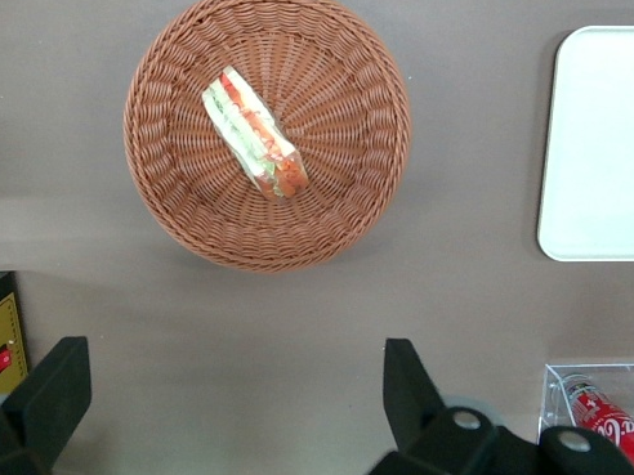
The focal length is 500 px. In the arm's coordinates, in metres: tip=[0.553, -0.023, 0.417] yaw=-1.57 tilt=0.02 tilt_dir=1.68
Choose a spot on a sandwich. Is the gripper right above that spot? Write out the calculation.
Sandwich: at (253, 134)
Spot straight below the gripper: (269, 188)
Error right in the image ≈ -0.015 m
Error up in the image ≈ 0.049 m
Image right, in the arm's axes = (cos(yaw), sin(yaw)) = (cos(-1.57), sin(-1.57)) = (0.001, -1.000)
Image up, in the arm's axes = (-sin(yaw), cos(yaw)) = (1.000, 0.001)
Move = error right × image right + error up × image up = -0.015 × (0.001, -1.000) + 0.049 × (1.000, 0.001) = (0.049, 0.015) m
Goal = tip + move = (0.553, -0.023) + (0.049, 0.015) = (0.602, -0.008) m
Length of the move = √(0.049² + 0.015²) = 0.051 m
Lined up (within 0.02 m)? 0.051 ≥ 0.02, so no
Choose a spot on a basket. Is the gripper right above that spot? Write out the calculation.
Basket: at (340, 115)
Spot straight below the gripper: (269, 188)
Error right in the image ≈ 0.075 m
Error up in the image ≈ 0.062 m
Image right, in the arm's axes = (cos(yaw), sin(yaw)) = (cos(-1.57), sin(-1.57)) = (0.001, -1.000)
Image up, in the arm's axes = (-sin(yaw), cos(yaw)) = (1.000, 0.001)
Move = error right × image right + error up × image up = 0.075 × (0.001, -1.000) + 0.062 × (1.000, 0.001) = (0.062, -0.075) m
Goal = tip + move = (0.553, -0.023) + (0.062, -0.075) = (0.615, -0.098) m
Length of the move = √(0.062² + (-0.075)²) = 0.097 m
Lined up (within 0.02 m)? 0.097 ≥ 0.02, so no
